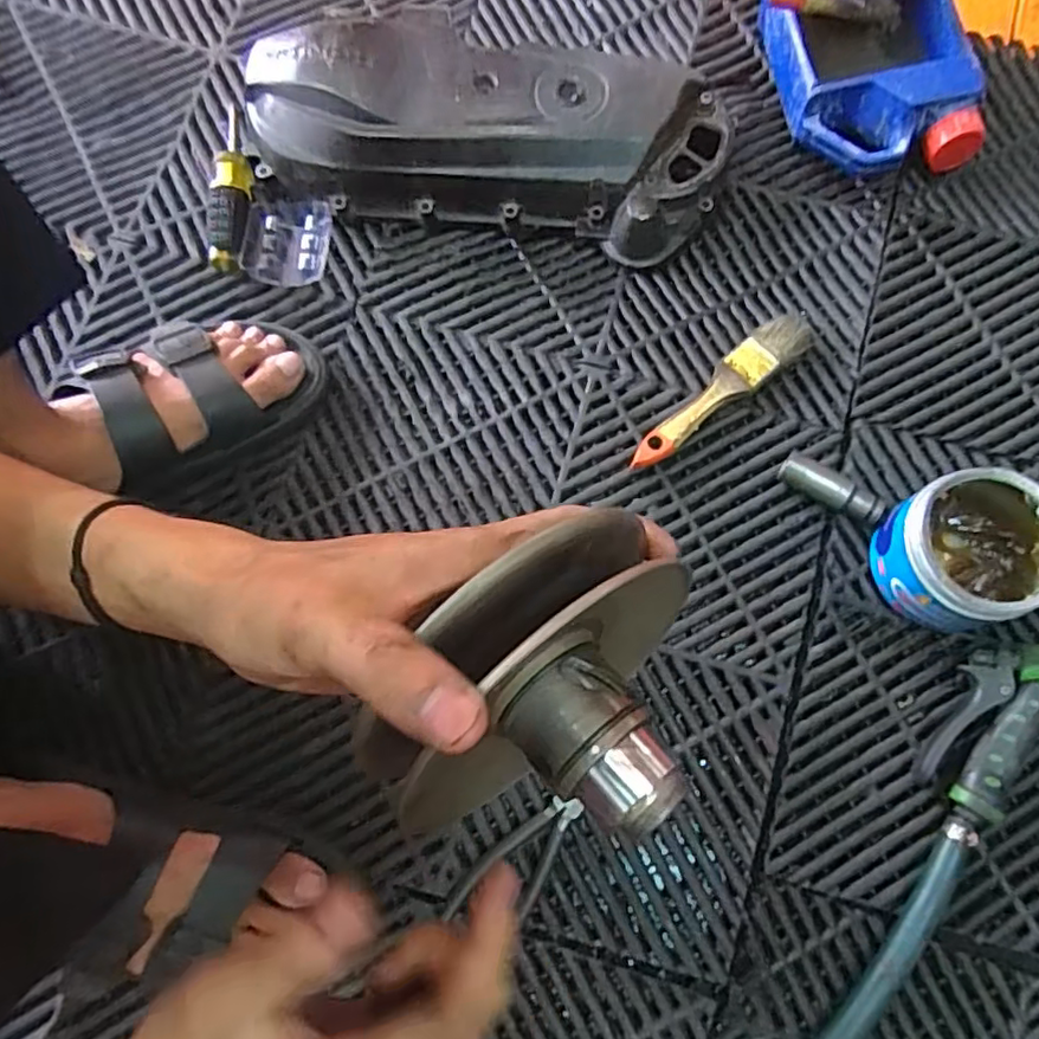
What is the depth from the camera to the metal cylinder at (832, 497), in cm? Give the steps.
Edge pixels: (781, 463), (883, 518)
Physical size across the view: about 8.9 cm
Apparent size = sqrt((883 - 781)^2 + (518 - 463)^2) = 116 px
Focal length: about 700 px
Distance = focal length * physical size / apparent size = 700 * 8.9 / 116 = 53.7 cm
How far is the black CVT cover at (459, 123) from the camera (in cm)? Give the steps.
Edge pixels: (243, 83), (724, 179)
Physical size across the view: about 39.7 cm
Apparent size = sqrt((724 - 243)^2 + (179 - 83)^2) = 490 px
Distance = focal length * physical size / apparent size = 700 * 39.7 / 490 = 56.7 cm
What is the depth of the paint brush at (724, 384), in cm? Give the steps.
Edge pixels: (629, 464), (808, 324)
Physical size across the view: about 17.9 cm
Apparent size = sqrt((808 - 629)^2 + (464 - 324)^2) = 227 px
Distance = focal length * physical size / apparent size = 700 * 17.9 / 227 = 55.2 cm
